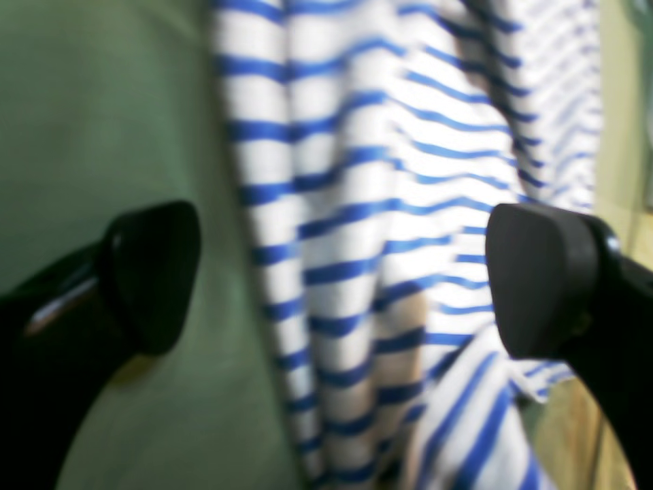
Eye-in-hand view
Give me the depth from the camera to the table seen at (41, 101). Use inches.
3.6 inches

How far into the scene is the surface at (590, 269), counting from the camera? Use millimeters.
65 millimeters

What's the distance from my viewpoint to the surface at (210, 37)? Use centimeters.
11.4 centimeters

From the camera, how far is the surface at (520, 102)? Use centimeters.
22.8 centimeters

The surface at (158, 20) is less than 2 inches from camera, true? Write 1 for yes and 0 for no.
0

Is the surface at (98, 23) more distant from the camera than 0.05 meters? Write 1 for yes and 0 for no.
1

